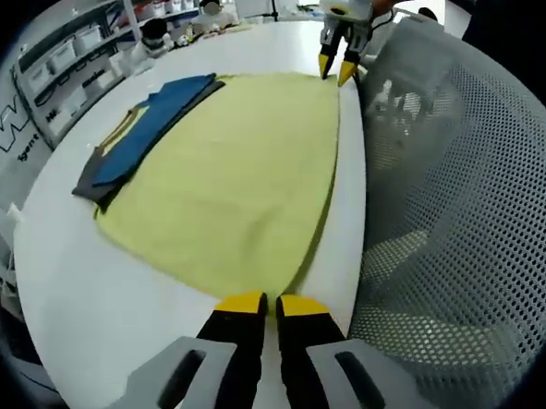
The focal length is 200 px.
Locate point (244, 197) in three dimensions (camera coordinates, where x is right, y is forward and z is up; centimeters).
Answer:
(-2.4, 16.6, 0.6)

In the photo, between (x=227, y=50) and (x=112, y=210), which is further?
(x=227, y=50)

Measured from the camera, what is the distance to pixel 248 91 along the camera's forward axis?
0.28 metres

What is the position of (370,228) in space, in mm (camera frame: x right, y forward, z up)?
(80, 145, -19)

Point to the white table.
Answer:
(94, 299)

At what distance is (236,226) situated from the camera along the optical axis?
15.2 cm

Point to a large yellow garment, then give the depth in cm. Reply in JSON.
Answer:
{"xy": [242, 170], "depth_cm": 18.3}

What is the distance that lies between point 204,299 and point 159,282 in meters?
0.04

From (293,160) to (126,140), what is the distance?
28.4 centimetres

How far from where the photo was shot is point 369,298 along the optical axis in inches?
4.48

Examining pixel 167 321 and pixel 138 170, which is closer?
pixel 167 321

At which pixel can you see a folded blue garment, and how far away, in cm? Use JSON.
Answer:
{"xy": [154, 124], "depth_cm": 25.9}

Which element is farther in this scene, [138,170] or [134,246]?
[138,170]

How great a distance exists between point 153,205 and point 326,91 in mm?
283

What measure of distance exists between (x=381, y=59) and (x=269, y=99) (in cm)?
20.7

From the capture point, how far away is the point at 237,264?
135 mm

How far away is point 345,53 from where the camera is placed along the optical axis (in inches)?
9.49

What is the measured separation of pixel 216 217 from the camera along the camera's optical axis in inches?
6.22

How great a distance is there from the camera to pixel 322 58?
0.26 m

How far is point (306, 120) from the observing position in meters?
0.22
